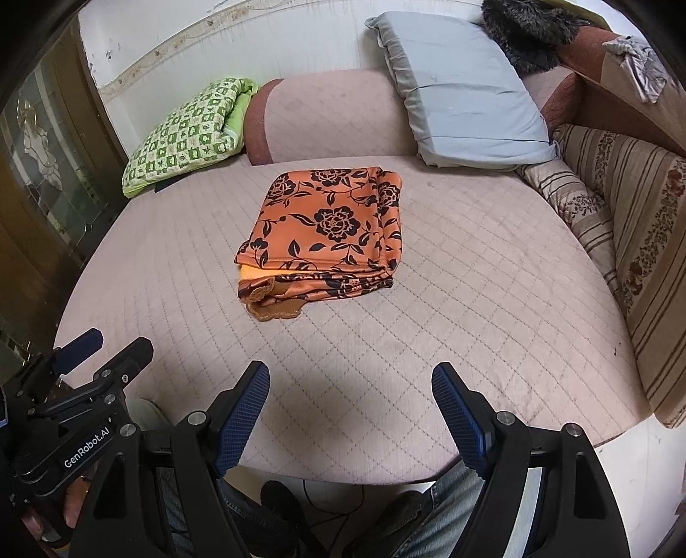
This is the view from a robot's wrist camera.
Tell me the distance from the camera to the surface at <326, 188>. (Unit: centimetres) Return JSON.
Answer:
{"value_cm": 46.2}
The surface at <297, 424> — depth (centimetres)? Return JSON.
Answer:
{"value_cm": 29.1}
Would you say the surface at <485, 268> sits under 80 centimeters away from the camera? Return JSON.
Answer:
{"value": true}
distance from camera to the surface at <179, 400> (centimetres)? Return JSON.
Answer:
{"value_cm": 31.3}
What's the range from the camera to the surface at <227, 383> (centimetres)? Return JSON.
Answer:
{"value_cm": 32.4}
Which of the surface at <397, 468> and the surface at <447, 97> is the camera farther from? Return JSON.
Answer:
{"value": "surface at <447, 97>"}
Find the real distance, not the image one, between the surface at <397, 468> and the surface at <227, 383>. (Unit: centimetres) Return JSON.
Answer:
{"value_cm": 24.8}
